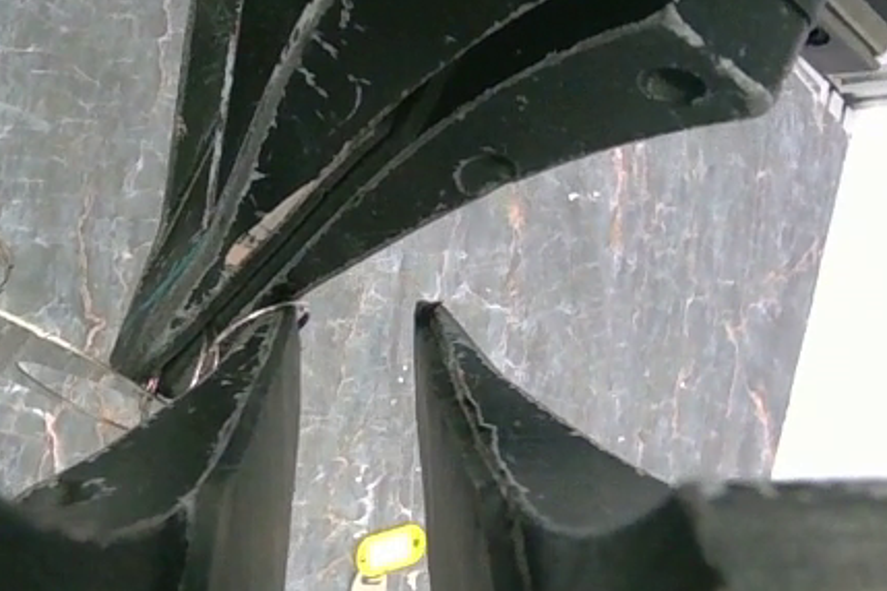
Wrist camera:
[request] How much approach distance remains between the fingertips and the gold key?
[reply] 7.7 cm.
